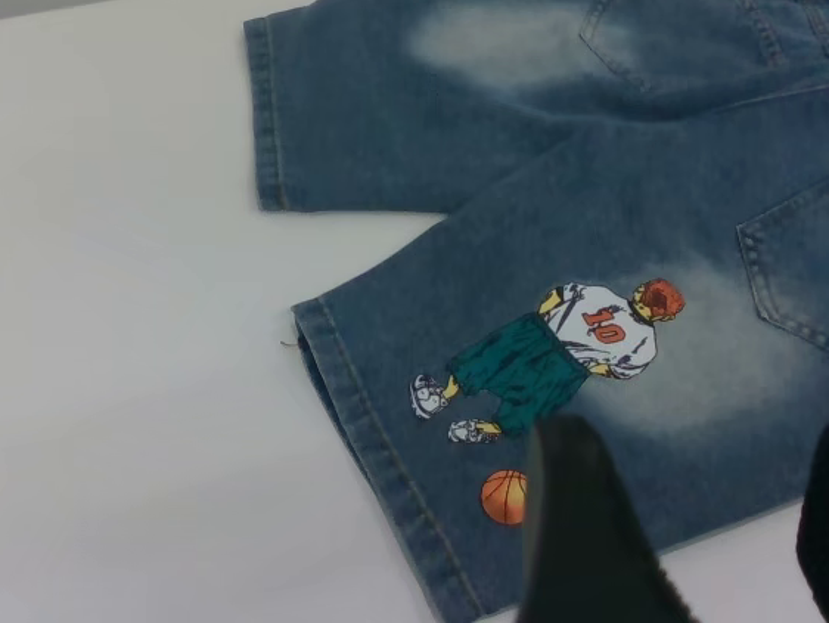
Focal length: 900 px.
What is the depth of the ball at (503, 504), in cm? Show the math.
Physical size ≈ 2.6 cm
Edge pixels: (503, 471), (503, 523)
Size in pixels = 523 - 471 = 52 px
Depth = focal length × physical size / size in pixels = 900 × 2.6 / 52 = 45.0 cm
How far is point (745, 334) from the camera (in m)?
0.504
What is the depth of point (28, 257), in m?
0.554
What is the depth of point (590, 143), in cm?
57.8
